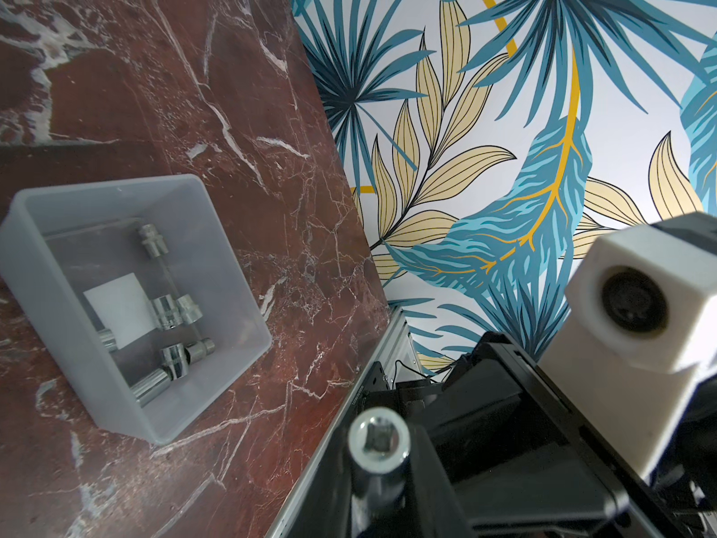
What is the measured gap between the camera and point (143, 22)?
31.5 cm

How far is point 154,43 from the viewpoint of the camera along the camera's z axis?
32.1 centimetres

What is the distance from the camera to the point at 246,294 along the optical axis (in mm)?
264

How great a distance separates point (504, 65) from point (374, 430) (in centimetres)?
66.5

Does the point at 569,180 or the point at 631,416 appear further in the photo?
the point at 569,180

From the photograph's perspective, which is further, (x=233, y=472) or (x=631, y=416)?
(x=233, y=472)

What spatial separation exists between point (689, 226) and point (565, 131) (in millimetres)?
576

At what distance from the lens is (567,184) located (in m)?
0.56

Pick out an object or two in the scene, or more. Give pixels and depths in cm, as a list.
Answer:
- translucent grey storage box [222, 260]: 26.1 cm
- chrome socket [378, 440]: 8.3 cm
- white label [118, 300]: 24.1 cm

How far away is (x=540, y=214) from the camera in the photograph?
0.59 metres

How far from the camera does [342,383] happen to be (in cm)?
47.8

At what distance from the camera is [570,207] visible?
56.5 centimetres

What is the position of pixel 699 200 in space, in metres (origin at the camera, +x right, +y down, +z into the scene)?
(0.590, -0.111, 0.484)

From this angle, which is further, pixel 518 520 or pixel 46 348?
pixel 46 348

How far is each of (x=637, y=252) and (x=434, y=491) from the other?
83mm

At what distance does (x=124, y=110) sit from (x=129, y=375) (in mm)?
214

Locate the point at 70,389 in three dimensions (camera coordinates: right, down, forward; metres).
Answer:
(-0.188, 0.074, 0.209)

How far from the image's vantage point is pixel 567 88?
51.4cm
